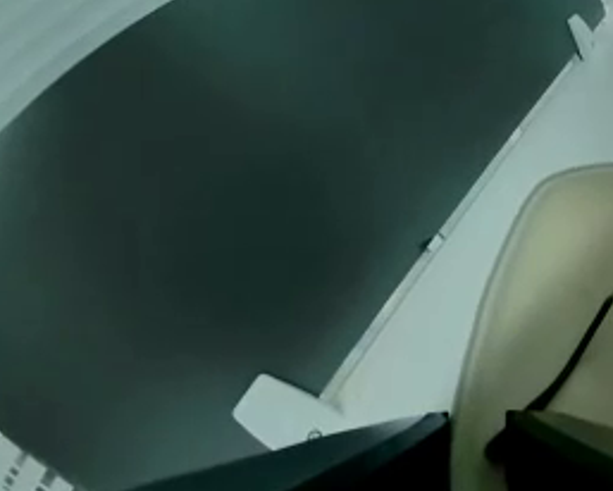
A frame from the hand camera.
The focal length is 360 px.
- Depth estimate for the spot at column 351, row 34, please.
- About 24.8 cm.
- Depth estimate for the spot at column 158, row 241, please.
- About 21.1 cm.
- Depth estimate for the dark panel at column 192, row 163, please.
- About 21.7 cm.
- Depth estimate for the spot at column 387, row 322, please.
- About 25.2 cm.
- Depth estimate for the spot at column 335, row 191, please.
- About 24.3 cm.
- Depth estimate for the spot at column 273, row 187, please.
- About 23.1 cm.
